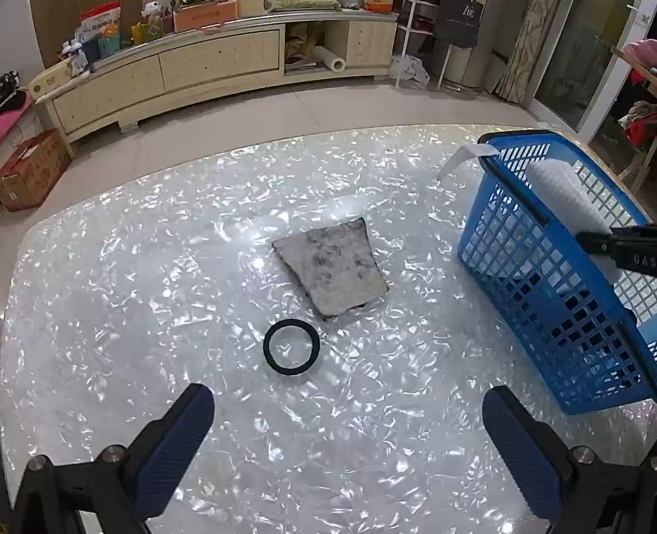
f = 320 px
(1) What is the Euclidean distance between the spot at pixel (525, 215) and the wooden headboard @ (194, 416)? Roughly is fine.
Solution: Not in frame.
(2) How long would a straight line from the spot at pixel (204, 338) to the spot at pixel (186, 295) be? Roughly is fine.
Solution: 0.05 m.
(3) I'd like to know which is nearer the camera: the spot at pixel (537, 467) or the spot at pixel (423, 484).
Solution: The spot at pixel (537, 467).
(4) From where this photo was taken, how far away is the grey cloth @ (331, 270)? Roughly is fine.
Solution: 0.29 m.
